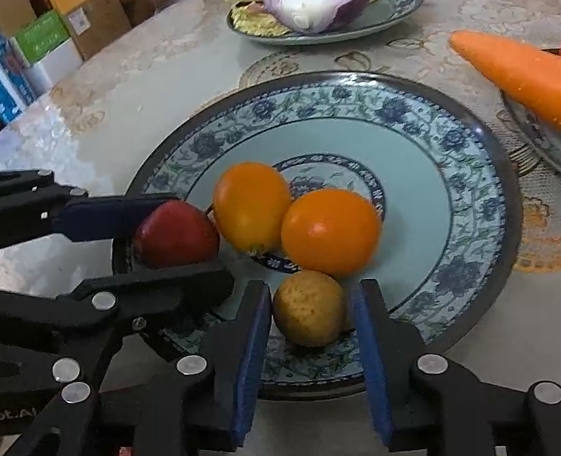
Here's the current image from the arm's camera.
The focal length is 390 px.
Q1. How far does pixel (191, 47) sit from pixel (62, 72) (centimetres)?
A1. 139.9 centimetres

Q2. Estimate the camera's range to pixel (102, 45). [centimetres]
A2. 145.3 centimetres

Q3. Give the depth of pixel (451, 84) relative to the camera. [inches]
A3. 8.5 inches

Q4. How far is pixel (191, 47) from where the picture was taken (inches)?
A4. 13.0 inches

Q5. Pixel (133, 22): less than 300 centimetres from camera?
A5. yes

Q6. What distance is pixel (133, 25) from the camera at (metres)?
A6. 1.526 metres

